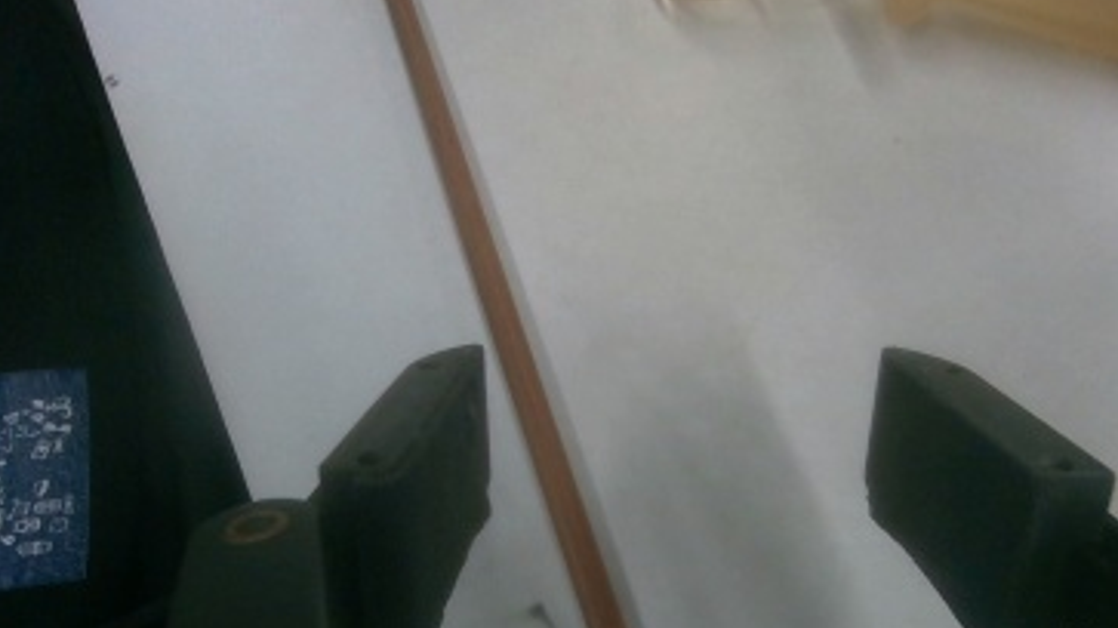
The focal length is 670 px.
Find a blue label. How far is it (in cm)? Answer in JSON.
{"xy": [26, 407], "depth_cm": 15.7}
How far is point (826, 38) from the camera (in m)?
0.147
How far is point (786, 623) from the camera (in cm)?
13.3
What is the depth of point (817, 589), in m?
0.134
